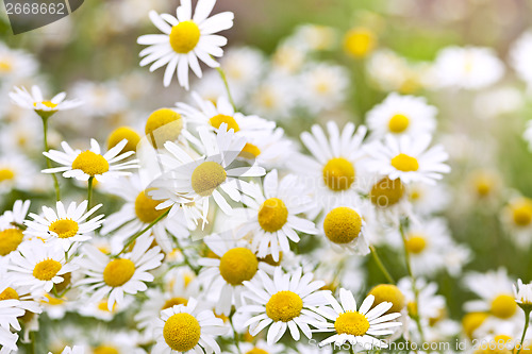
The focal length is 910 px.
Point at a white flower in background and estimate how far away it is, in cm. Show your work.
Position in the image: (92, 162)
Opposite edges: (43, 153), (136, 162)
Size in pixels = √((136 − 43)² + (162 − 153)²) = 93 px
True size ≈ 2.0 cm
Depth = focal length × true size ÷ size in pixels = 910 × 2.0 ÷ 93 = 19.6 cm
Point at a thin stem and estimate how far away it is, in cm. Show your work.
Position in the image: (48, 159)
Opposite edges: (42, 116), (57, 201)
Size in pixels = √((57 − 42)² + (201 − 116)²) = 86 px
True size ≈ 2.0 cm
Depth = focal length × true size ÷ size in pixels = 910 × 2.0 ÷ 86 = 21.2 cm
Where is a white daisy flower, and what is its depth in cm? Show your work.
Position in the image: (203, 172)
Opposite edges: (151, 197), (245, 144)
Size in pixels = √((245 − 151)² + (197 − 144)²) = 108 px
True size ≈ 2.3 cm
Depth = focal length × true size ÷ size in pixels = 910 × 2.3 ÷ 108 = 19.4 cm
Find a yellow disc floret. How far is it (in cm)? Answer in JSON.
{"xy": [238, 266], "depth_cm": 19.6}
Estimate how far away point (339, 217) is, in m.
0.20
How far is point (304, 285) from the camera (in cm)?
19.1
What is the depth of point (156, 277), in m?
0.21
